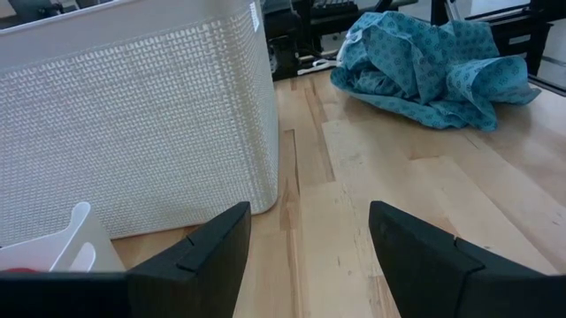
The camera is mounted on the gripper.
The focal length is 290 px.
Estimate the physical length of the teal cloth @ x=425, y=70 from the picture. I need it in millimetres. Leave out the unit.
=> 287
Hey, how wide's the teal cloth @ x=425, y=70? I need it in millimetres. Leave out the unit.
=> 134
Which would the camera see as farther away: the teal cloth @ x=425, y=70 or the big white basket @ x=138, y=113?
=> teal cloth
